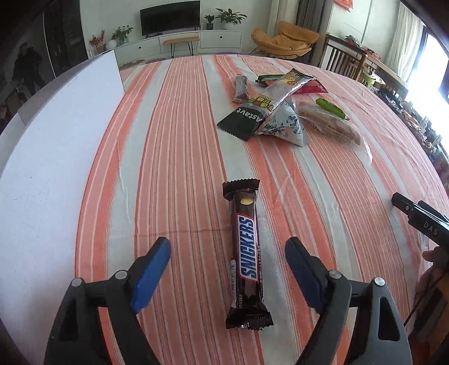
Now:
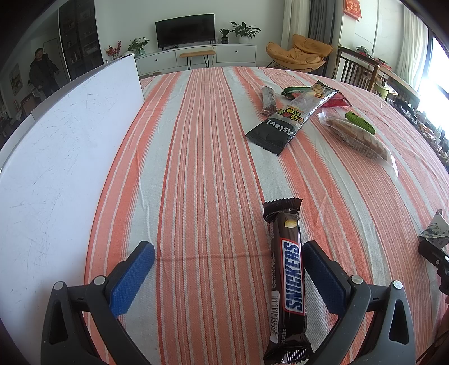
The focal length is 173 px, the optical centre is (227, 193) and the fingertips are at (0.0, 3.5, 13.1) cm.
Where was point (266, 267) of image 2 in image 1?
[226, 239]
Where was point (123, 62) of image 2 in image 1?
[103, 59]
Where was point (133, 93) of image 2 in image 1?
[113, 87]
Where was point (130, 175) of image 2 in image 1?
[111, 164]
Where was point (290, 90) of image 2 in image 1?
[263, 78]
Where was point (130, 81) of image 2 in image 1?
[110, 76]
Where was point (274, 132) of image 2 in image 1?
[244, 120]
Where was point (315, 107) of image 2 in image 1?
[286, 95]
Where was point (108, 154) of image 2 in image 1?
[92, 146]
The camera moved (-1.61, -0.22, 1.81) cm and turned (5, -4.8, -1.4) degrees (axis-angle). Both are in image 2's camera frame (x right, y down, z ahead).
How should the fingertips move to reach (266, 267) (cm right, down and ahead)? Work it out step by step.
Match in image 1: (226, 239)
Lens distortion: small
Corrected for the turn = (226, 239) rotated by (-5, 4.8, 1.4) degrees = (239, 256)
Disparity in x = 239 - 266 = -27 px
Pixels from centre = 239 - 227 = 12 px
Depth = (focal length · move right - pixels from centre · move ahead) / disparity = (173 · (-1.61) - 12 · 1.81) / (-27) = (-278.53 - 21.72) / (-27) = -300.25 / (-27) = 11.1 cm
Right of the camera ≈ 2.7 cm
Down from the camera ≈ 5.2 cm
Offset = (right, down, depth) - fingertips = (2.7, 5.2, 11.1) - (0.0, 3.5, 13.1) = (2.7, 1.7, -2.0) cm
Between the fingers? maybe
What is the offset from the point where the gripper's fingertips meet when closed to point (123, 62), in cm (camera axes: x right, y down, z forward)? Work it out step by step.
Match in image 1: (103, 59)
Lens distortion: too large to triangulate
Depth ≈ 15.5 cm
Right of the camera ≈ -14.5 cm
Down from the camera ≈ -18.1 cm
Offset = (right, down, depth) - fingertips = (-14.5, -18.1, 15.5) - (0.0, 3.5, 13.1) = (-14.5, -21.6, 2.4) cm
Between the fingers? no
